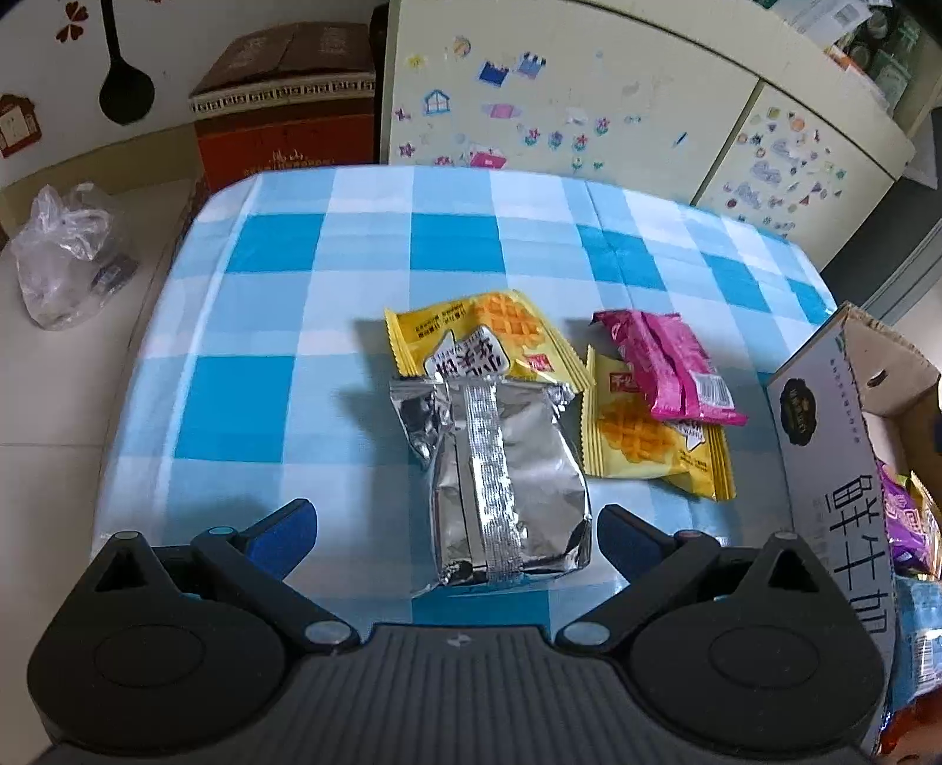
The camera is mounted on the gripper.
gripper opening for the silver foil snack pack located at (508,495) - 6 centimeters
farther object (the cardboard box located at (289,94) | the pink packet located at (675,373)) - the cardboard box
